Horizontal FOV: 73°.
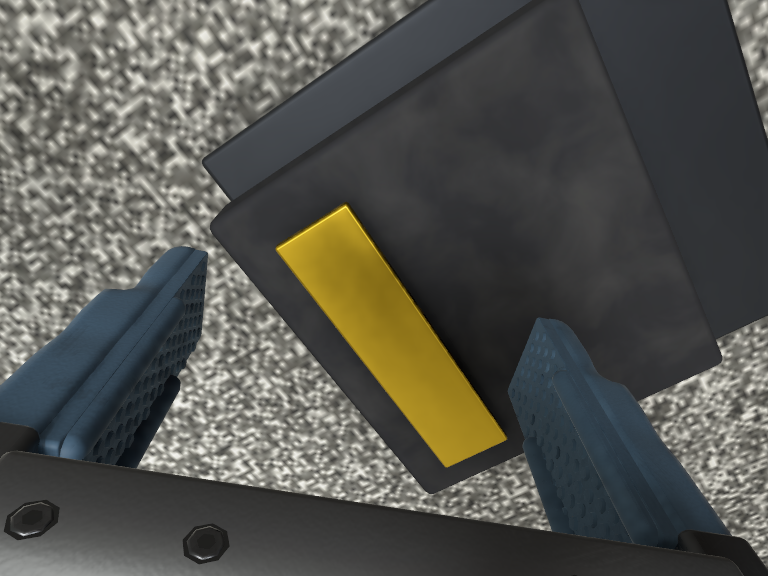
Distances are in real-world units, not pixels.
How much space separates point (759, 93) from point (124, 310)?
42.0 cm

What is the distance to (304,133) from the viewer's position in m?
0.328

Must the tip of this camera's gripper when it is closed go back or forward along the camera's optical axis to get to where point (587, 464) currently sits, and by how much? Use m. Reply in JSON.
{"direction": "back", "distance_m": 0.042}

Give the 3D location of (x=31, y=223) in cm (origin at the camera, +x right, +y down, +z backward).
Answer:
(-26.4, -4.8, -38.8)

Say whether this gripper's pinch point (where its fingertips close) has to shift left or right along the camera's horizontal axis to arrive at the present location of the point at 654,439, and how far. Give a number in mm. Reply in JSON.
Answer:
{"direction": "right", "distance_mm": 61}

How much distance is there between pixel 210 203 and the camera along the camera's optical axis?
1.257 ft

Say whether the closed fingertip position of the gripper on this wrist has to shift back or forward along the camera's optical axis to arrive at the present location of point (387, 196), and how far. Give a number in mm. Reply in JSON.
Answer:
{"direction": "forward", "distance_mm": 137}

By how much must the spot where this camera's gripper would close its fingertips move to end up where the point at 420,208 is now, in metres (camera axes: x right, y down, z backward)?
(0.025, -0.056, -0.140)

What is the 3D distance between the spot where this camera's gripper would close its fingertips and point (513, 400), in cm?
5.0

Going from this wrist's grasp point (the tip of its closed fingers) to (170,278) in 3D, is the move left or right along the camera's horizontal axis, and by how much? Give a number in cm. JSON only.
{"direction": "left", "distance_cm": 4.6}

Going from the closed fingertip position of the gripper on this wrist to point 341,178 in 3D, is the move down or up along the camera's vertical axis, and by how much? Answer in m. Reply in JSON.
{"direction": "up", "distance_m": 0.072}

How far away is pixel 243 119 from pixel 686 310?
317 mm

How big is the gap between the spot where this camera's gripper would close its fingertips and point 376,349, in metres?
0.172

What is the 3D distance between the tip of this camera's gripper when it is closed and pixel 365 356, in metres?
0.175

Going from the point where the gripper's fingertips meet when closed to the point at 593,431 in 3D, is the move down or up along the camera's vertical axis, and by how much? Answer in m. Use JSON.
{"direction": "down", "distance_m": 0.019}

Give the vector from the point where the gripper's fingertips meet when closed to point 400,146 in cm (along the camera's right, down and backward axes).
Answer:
(1.3, -8.7, -12.5)

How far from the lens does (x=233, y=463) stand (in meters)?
0.496

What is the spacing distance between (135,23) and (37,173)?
132 mm

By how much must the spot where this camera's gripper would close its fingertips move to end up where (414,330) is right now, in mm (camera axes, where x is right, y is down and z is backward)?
(23, 15, -164)

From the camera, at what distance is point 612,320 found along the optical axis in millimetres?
327
